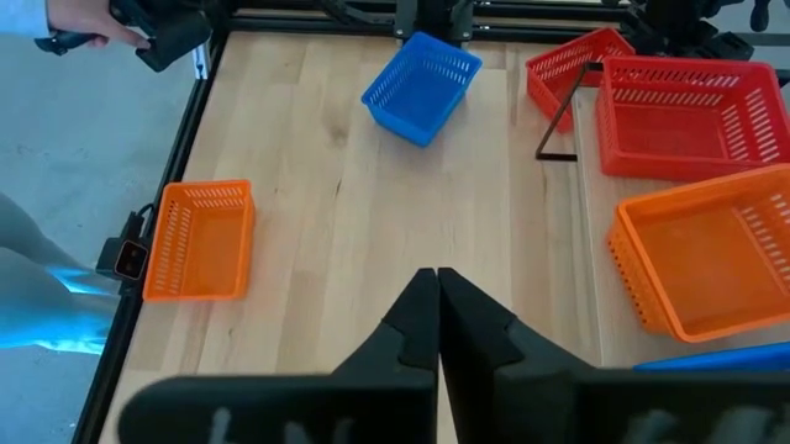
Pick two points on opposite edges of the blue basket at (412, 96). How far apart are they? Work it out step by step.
Real size ≈ 15.5 cm
Edge pixels: (390, 129), (446, 43)
Size in pixels = sqrt((446 - 390)^2 + (129 - 43)^2) = 103 px
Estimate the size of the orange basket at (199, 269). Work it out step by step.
Real size ≈ 15.2 cm
Edge pixels: (198, 183), (198, 299)
Size in pixels = 299 - 183 = 116 px
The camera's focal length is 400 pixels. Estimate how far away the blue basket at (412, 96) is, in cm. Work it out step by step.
Distance = focal length * real size / size in pixels = 400 * 15.5 / 103 = 60.2 cm
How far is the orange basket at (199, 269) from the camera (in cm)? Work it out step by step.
Distance = focal length * real size / size in pixels = 400 * 15.2 / 116 = 52.4 cm
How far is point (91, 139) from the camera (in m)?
1.59
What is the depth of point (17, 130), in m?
1.61
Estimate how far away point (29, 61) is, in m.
1.75
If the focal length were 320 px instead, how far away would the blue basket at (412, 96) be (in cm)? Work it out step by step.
Distance = focal length * real size / size in pixels = 320 * 15.5 / 103 = 48.2 cm
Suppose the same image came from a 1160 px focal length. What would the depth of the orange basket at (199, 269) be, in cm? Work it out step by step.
Distance = focal length * real size / size in pixels = 1160 * 15.2 / 116 = 152.0 cm
